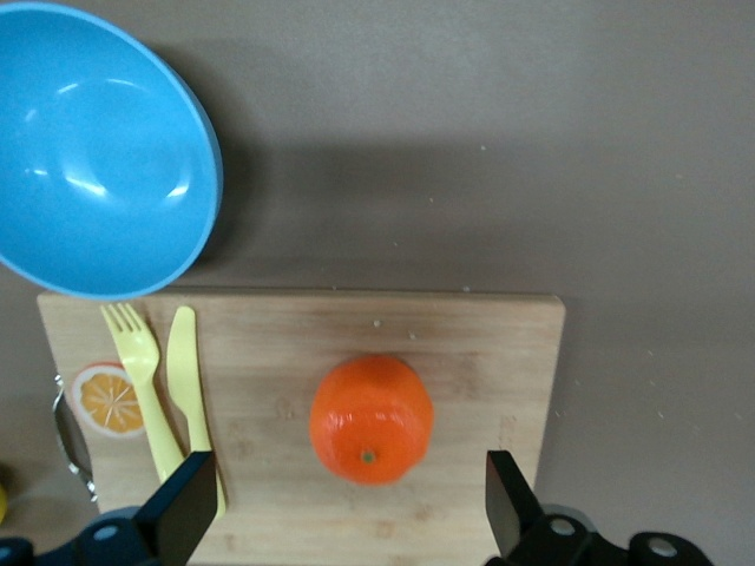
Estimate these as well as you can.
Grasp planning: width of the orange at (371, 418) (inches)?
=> Roughly 2.7 inches
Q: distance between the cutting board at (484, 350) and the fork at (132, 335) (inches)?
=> Roughly 8.7 inches
